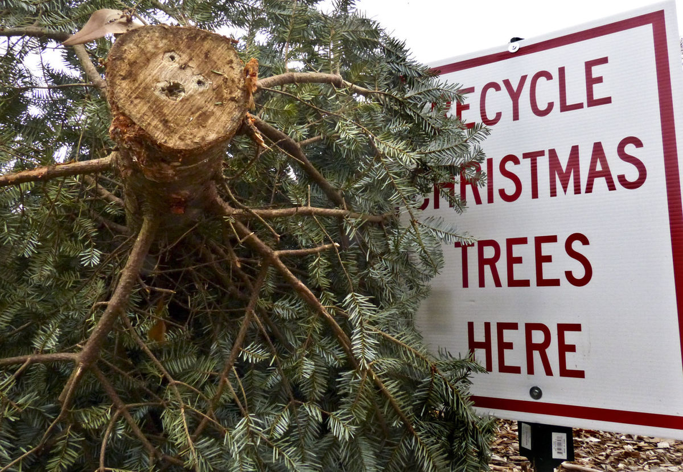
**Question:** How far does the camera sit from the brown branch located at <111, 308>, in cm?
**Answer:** The range from the camera to the brown branch located at <111, 308> is 58.1 cm.

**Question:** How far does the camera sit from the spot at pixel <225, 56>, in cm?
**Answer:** The range from the camera to the spot at pixel <225, 56> is 53.1 cm.

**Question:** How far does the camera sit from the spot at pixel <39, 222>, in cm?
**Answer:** The range from the camera to the spot at pixel <39, 222> is 63.6 cm.

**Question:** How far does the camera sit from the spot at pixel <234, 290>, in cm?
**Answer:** The range from the camera to the spot at pixel <234, 290> is 72.6 cm.

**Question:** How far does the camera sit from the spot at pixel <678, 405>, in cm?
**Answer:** The range from the camera to the spot at pixel <678, 405> is 80.5 cm.

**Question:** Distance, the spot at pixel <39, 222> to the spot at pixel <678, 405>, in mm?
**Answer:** In the real scene, the spot at pixel <39, 222> and the spot at pixel <678, 405> are separated by 800 mm, point to point.

